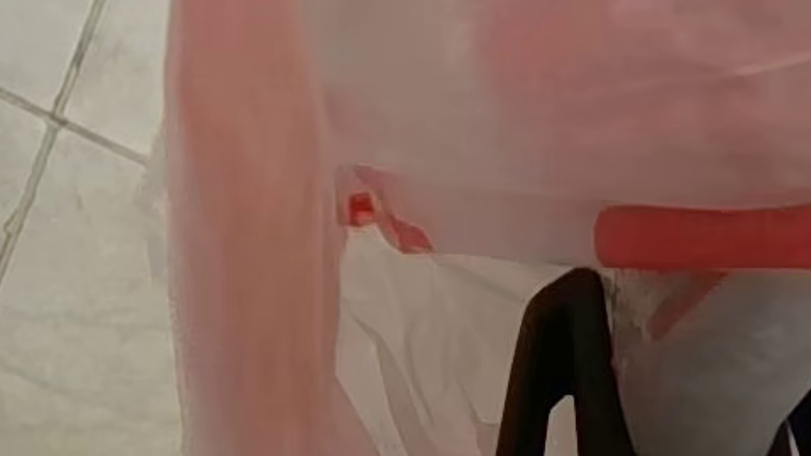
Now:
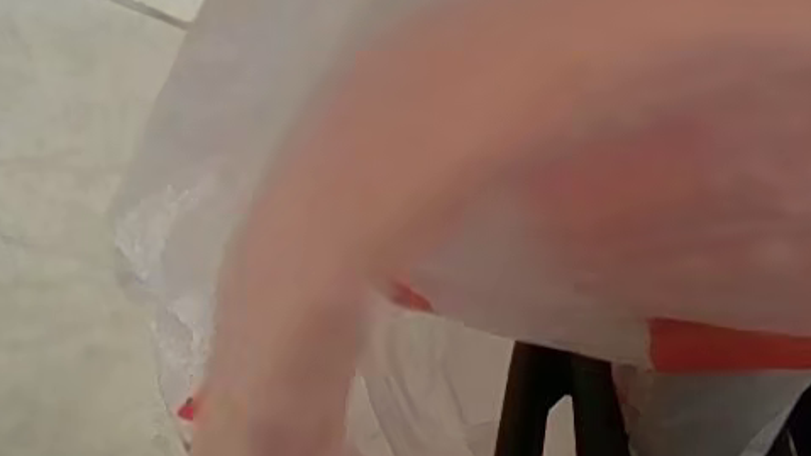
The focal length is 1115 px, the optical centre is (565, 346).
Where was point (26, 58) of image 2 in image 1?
[86, 226]
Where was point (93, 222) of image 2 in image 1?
[130, 377]
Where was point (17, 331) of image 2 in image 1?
out of view
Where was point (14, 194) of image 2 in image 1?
[57, 346]
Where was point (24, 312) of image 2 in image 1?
[51, 455]
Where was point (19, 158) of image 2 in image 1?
[67, 314]
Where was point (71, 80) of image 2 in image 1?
[127, 248]
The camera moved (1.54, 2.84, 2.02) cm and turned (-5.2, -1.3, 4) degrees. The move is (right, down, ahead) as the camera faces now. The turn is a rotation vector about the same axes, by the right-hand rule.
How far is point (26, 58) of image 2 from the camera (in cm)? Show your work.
In image 1: (86, 226)
Lens distortion: small
With the camera's turn undone = (86, 226) rotated by (5.2, 1.3, -4) degrees = (99, 157)
Parallax in y = 157 - 58 = 99 px
Pixels from centre = 157 - 346 = -189 px
Depth = (focal length × move down - pixels from centre × move ahead) / parallax = (1115 × 2.84 - (-189) × 2.02) / 99 = (3166.6 - (-381.78)) / 99 = 3548.38 / 99 = 35.8 cm
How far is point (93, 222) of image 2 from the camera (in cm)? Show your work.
In image 1: (130, 377)
Lens distortion: small
With the camera's turn undone = (130, 377) rotated by (5.2, 1.3, -4) degrees = (158, 305)
Parallax in y = 305 - 222 = 83 px
Pixels from centre = 305 - 346 = -41 px
Depth = (focal length × move down - pixels from centre × move ahead) / parallax = (1115 × 2.84 - (-41) × 2.02) / 83 = (3166.6 - (-82.82)) / 83 = 3249.42 / 83 = 39.1 cm
